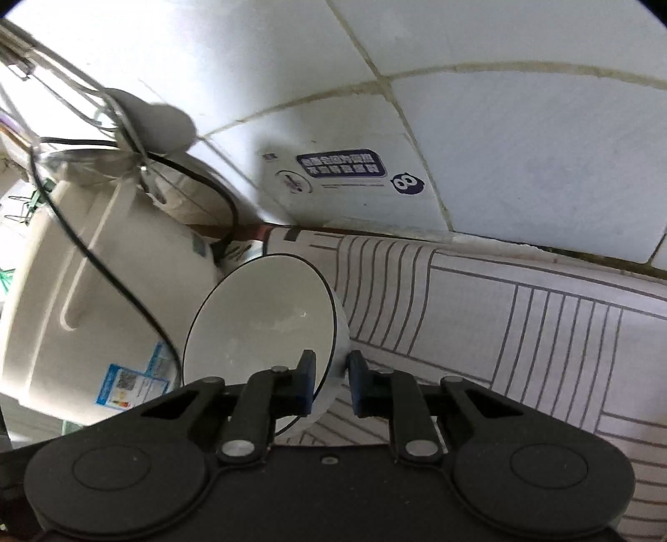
Estimate the real-world distance between point column 395, row 504 and point column 202, row 407. Report lengths in mm. Roughly is fine.
about 53 mm
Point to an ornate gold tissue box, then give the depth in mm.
I can't tell, because I don't see any ornate gold tissue box.
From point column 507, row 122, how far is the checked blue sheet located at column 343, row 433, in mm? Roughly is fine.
There isn't a checked blue sheet in this view.
